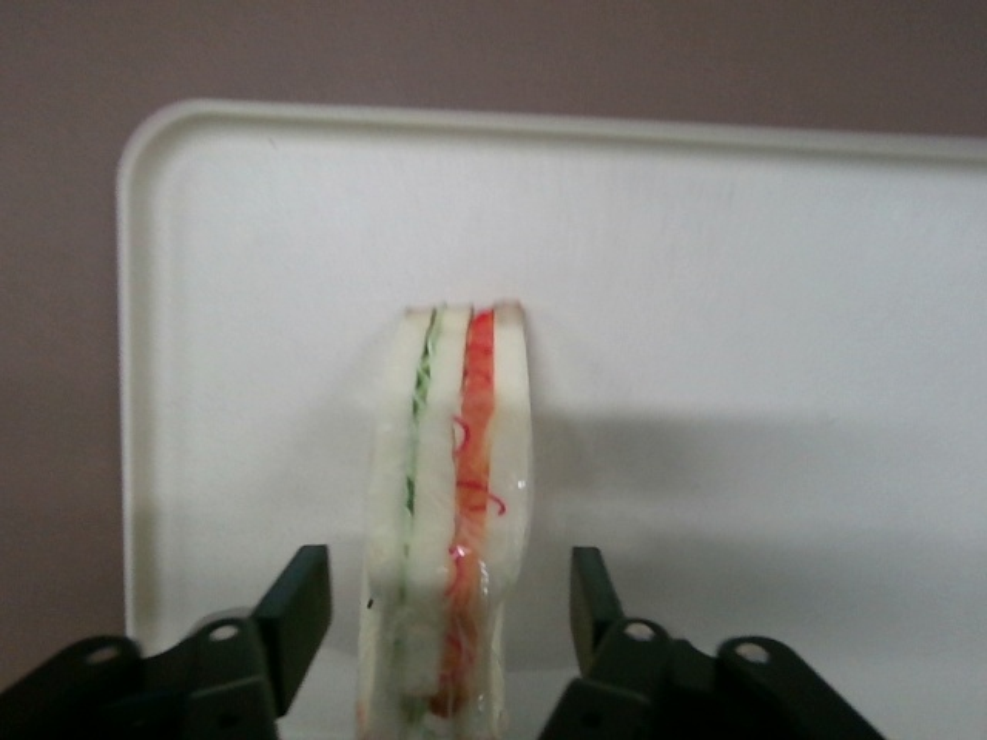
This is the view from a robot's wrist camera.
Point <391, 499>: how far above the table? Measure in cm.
7.4 cm
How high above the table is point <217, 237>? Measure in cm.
0.0 cm
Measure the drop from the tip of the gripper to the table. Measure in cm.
8.0 cm
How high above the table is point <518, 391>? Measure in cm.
4.6 cm
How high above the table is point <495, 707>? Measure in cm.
9.1 cm
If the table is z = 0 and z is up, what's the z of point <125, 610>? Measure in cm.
0.0 cm
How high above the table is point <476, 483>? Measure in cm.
7.2 cm
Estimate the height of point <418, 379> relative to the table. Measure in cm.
4.4 cm
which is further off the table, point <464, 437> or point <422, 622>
Point <422, 622>
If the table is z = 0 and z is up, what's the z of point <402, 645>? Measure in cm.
9.2 cm
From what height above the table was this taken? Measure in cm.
23.6 cm
